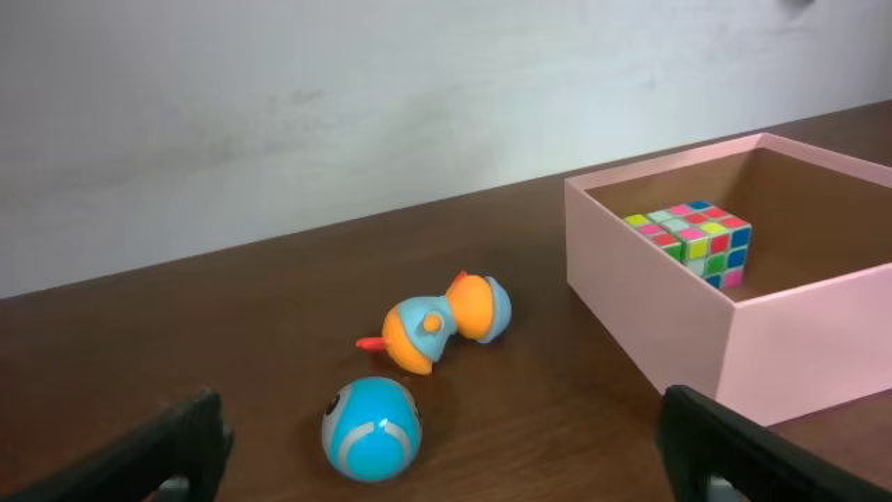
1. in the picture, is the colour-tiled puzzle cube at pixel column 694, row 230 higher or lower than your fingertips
Higher.
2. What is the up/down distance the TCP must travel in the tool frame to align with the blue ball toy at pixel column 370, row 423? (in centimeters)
12.2 cm down.
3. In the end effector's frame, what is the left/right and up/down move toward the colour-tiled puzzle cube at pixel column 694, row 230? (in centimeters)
19.6 cm right and 6.9 cm down.
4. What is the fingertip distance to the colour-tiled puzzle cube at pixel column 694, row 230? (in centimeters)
32.9 cm.
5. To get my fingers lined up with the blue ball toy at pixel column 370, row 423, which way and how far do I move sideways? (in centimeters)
4.1 cm left.
